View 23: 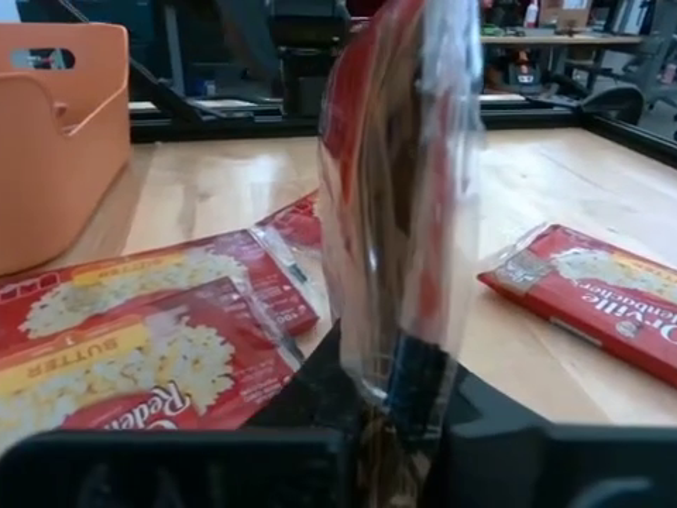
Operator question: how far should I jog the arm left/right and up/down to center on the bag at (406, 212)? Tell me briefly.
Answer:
Move 0.004 m right and 0.037 m up.
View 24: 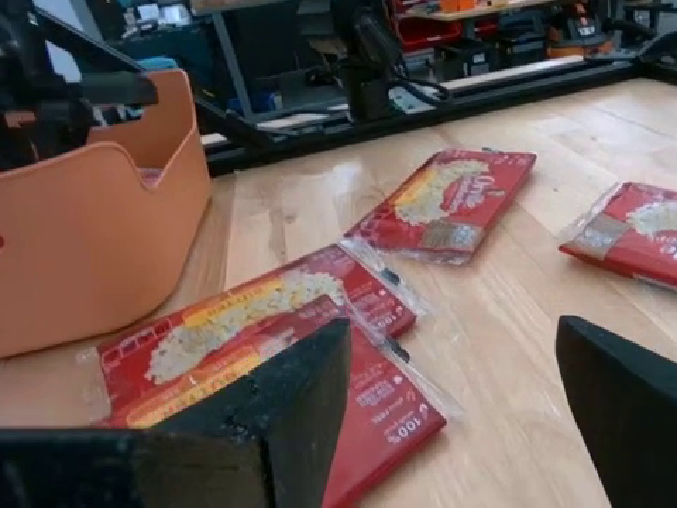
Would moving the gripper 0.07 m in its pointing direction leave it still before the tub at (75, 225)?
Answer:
yes
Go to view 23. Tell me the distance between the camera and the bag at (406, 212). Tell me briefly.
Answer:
Its depth is about 0.072 m.
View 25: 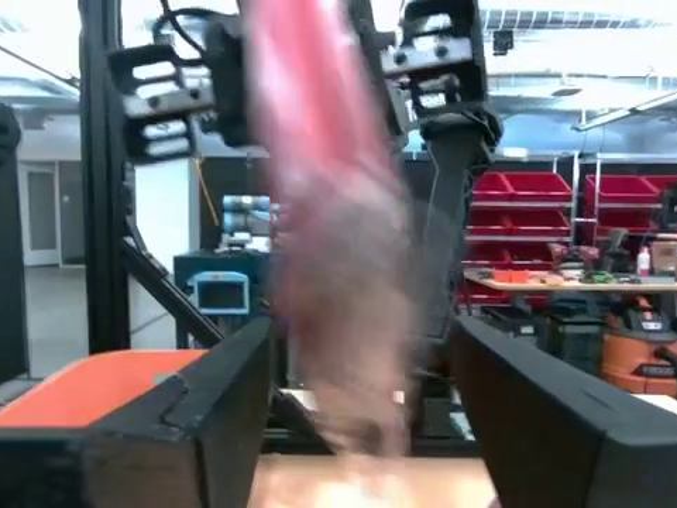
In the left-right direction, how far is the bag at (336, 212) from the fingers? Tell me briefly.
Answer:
Roughly 0.006 m left for the bag at (336, 212).
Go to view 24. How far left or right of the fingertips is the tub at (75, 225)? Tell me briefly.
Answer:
0.186 m left, more or less.
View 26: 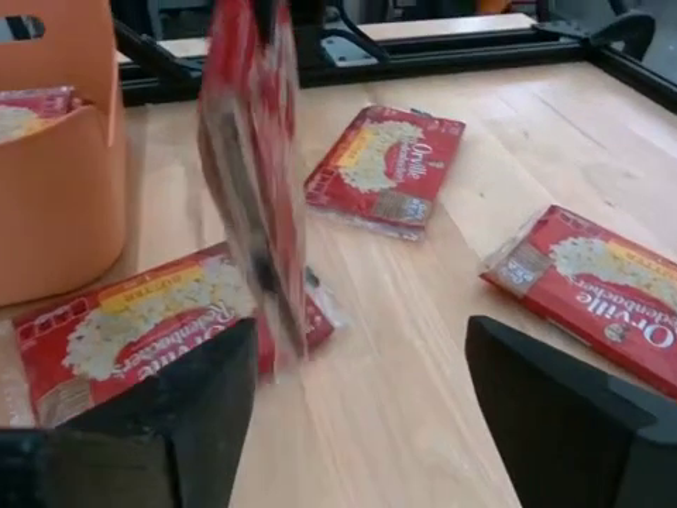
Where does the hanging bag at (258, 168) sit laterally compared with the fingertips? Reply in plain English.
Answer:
0.025 m left to line up with the hanging bag at (258, 168).
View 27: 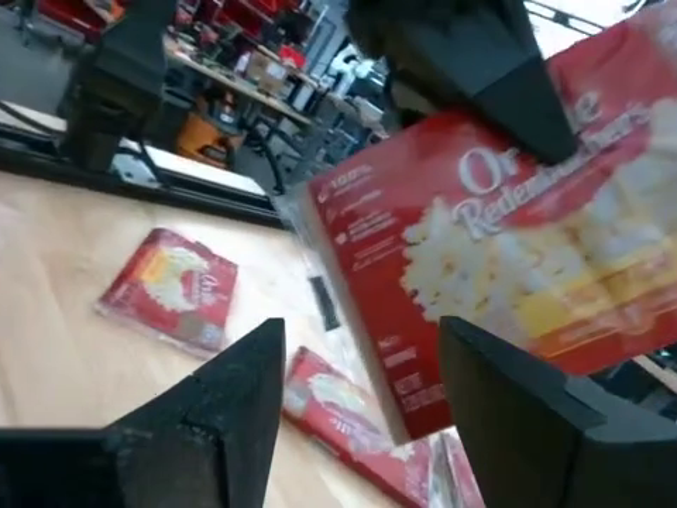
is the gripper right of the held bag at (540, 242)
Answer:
no
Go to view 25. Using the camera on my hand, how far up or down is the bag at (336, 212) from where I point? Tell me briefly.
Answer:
A correction of 0.029 m up.
